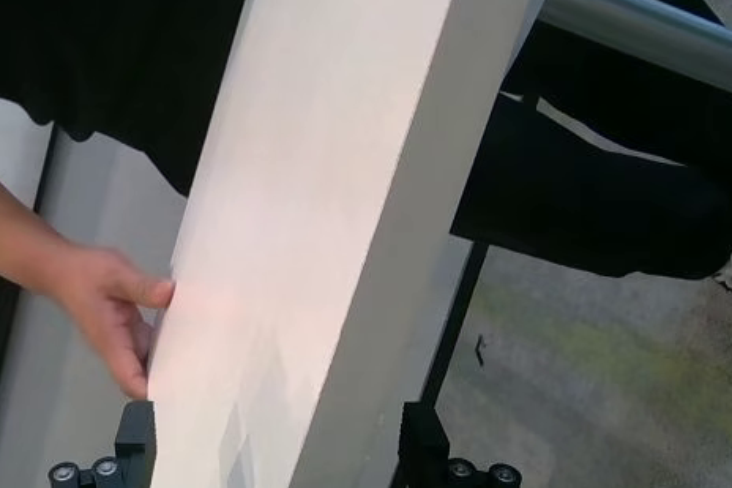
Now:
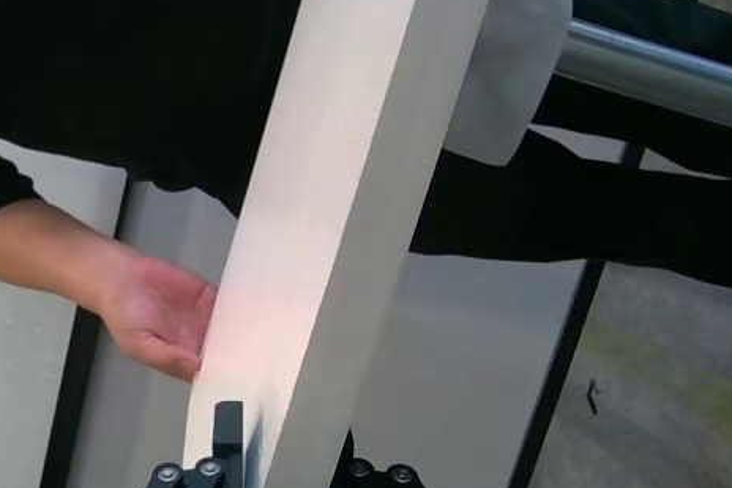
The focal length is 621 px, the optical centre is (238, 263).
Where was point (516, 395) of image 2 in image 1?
[415, 352]
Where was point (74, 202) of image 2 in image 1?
out of view
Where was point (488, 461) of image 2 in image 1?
[389, 414]
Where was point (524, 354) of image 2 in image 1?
[422, 314]
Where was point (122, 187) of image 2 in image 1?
[44, 146]
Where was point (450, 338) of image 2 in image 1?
hidden
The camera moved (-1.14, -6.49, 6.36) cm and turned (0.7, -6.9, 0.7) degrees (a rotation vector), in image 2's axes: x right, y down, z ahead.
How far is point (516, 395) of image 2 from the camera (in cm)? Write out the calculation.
Match in image 1: (415, 352)
Lens distortion: small
Without the rotation = (415, 352) rotated by (-0.7, 6.9, -0.7) degrees = (501, 361)
Shift in y = 361 - 395 = -34 px
Pixels from centre = 361 - 263 = 98 px
Depth = (focal length × move down - pixels from centre × move ahead) / shift = (621 × (-6.49) - 98 × 6.36) / (-34) = (-4030.29 - 623.28) / (-34) = -4653.57 / (-34) = 136.9 cm
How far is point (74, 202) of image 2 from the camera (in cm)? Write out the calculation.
Match in image 1: out of view, so can't triangulate
Estimated depth ≈ 119.6 cm
